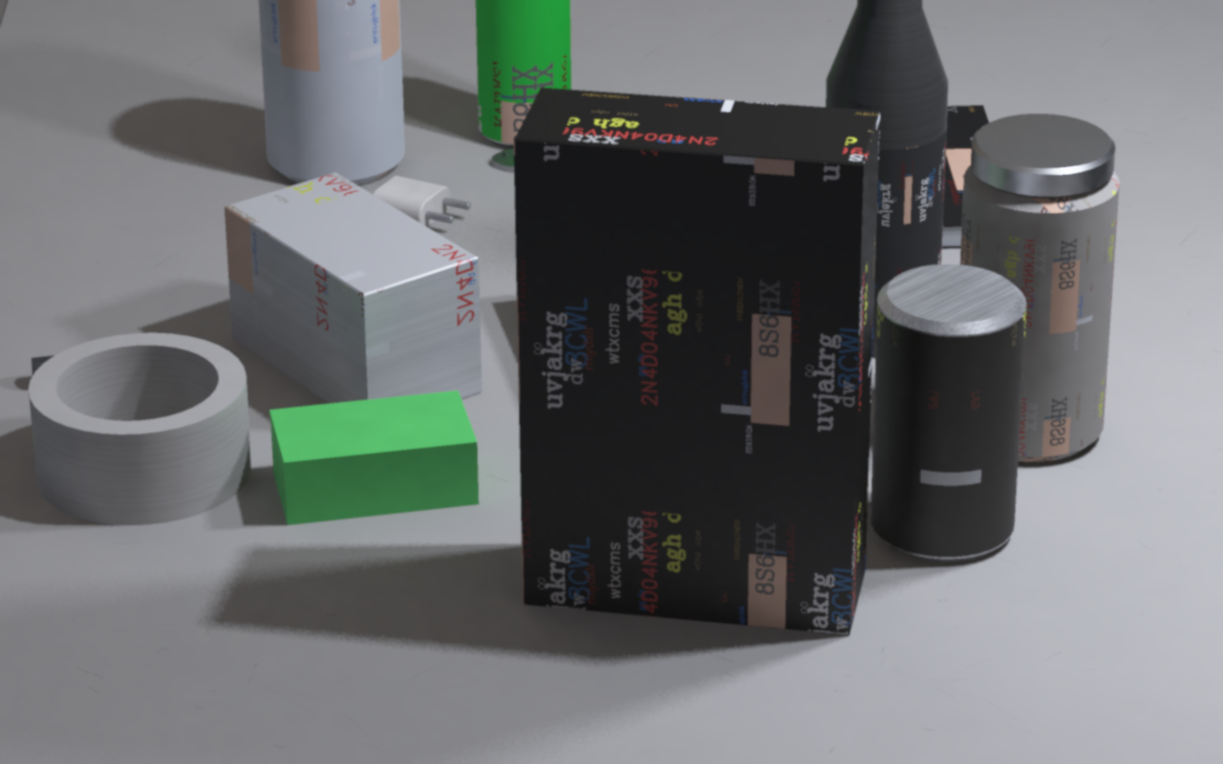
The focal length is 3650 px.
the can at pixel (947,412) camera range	1.61 m
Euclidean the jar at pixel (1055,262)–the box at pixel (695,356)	0.22 m
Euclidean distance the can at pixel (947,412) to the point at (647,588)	0.15 m
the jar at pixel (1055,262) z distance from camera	1.68 m
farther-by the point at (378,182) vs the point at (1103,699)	0.47 m
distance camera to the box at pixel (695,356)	1.55 m
